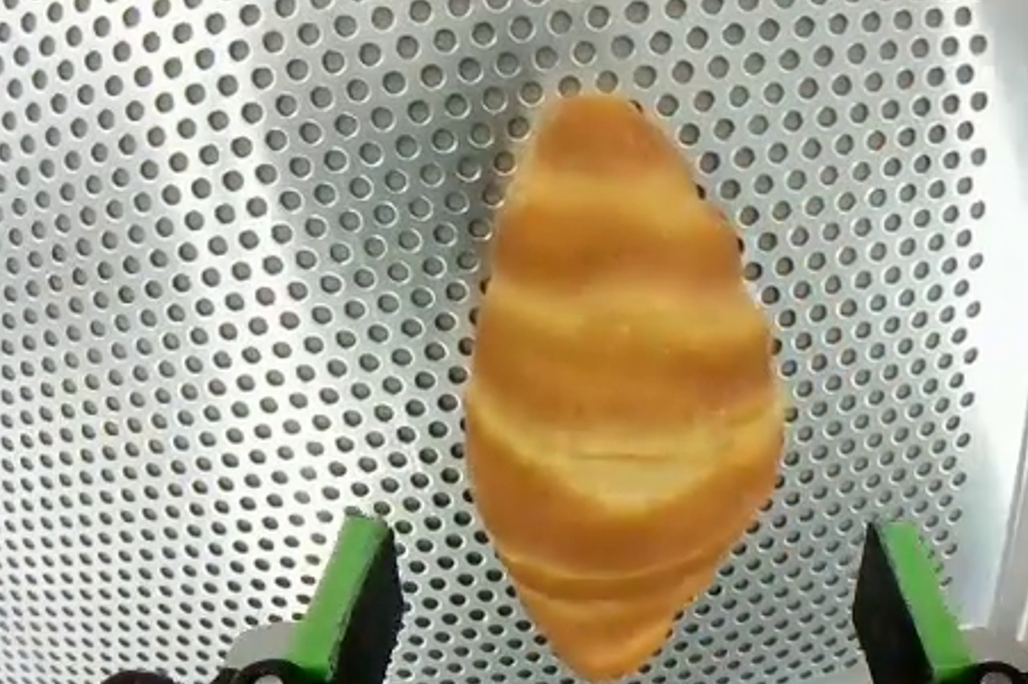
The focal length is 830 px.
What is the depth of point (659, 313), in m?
0.150
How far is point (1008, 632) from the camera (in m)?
0.252
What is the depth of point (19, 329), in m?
0.173
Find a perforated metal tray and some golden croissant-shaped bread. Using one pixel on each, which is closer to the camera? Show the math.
Perforated metal tray: at (176, 194), depth ≈ 17.0 cm
Golden croissant-shaped bread: at (623, 379), depth ≈ 15.0 cm
Compare the depths: 15.0 < 17.0
Closer: golden croissant-shaped bread
